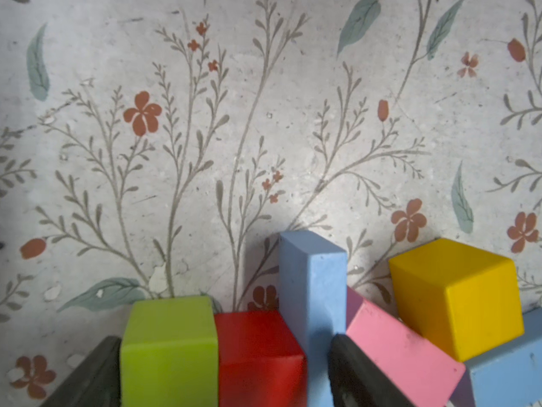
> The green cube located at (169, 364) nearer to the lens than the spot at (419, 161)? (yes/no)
Yes.
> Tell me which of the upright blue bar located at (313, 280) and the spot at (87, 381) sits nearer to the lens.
The spot at (87, 381).
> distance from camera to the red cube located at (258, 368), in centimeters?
9.1 centimeters.
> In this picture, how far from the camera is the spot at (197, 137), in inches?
4.0 inches.
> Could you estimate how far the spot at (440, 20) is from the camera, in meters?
0.122 meters.
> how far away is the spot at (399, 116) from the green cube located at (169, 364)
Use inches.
4.7 inches.
